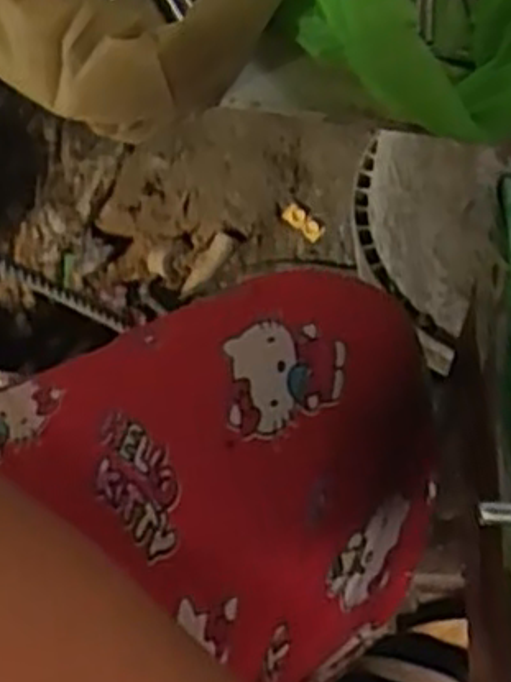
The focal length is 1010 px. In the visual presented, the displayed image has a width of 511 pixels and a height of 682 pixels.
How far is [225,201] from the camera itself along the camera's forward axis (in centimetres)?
92.6

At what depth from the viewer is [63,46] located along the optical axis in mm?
482

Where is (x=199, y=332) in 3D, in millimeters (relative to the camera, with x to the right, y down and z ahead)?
(-23, -4, 428)

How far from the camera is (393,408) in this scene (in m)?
0.432

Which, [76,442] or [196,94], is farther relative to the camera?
[196,94]

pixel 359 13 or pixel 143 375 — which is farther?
pixel 359 13

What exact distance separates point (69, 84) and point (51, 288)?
502 mm

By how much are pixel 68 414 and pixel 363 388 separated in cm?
12.0

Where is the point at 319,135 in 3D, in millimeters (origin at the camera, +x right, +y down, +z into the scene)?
(59, -190, 919)

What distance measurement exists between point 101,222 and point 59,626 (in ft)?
2.415

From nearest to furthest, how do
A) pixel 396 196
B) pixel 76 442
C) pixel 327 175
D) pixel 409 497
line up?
pixel 76 442
pixel 409 497
pixel 396 196
pixel 327 175

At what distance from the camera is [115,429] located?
0.400 meters

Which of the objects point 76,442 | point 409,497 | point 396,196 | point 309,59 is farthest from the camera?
point 396,196

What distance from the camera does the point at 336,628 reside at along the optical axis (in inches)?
17.61

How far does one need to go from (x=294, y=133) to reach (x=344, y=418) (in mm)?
552

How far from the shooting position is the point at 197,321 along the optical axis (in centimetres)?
43.9

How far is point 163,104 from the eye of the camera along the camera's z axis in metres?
0.514

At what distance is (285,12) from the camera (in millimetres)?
526

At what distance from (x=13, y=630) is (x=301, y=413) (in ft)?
0.641

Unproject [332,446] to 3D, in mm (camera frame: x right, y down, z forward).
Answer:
(32, 42, 414)

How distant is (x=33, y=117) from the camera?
108.3 centimetres

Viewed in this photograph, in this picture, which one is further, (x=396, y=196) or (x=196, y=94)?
(x=396, y=196)

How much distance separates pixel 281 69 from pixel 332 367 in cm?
20.6
